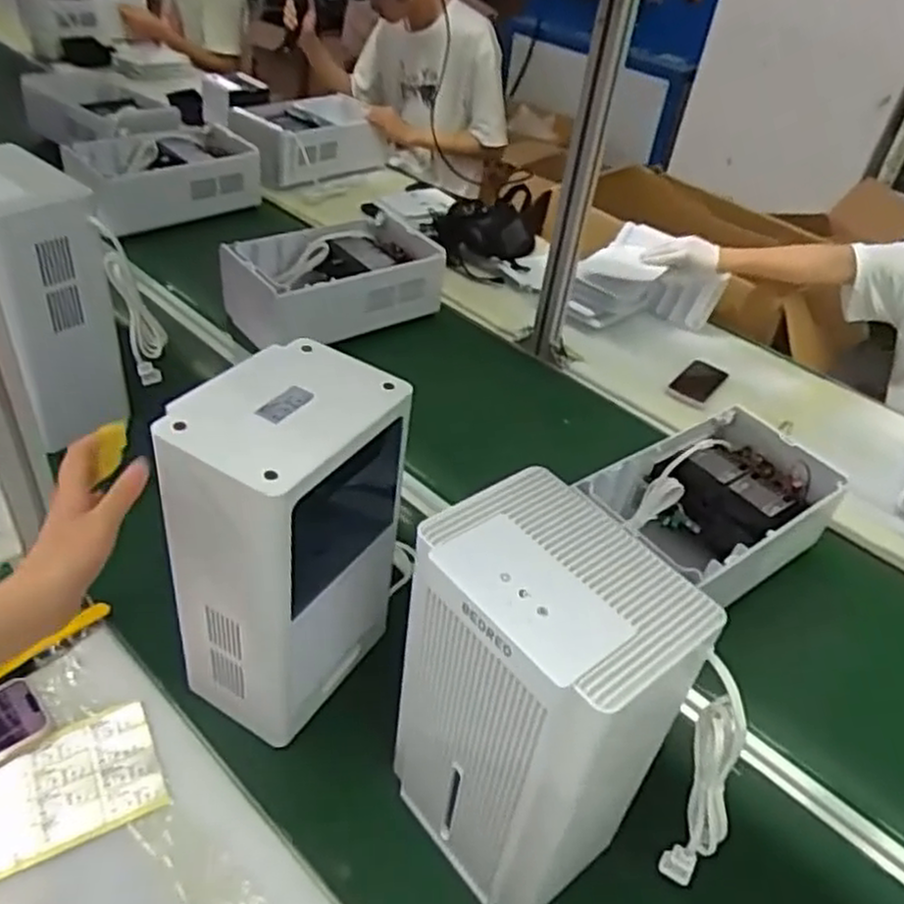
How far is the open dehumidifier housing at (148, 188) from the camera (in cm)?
166.2
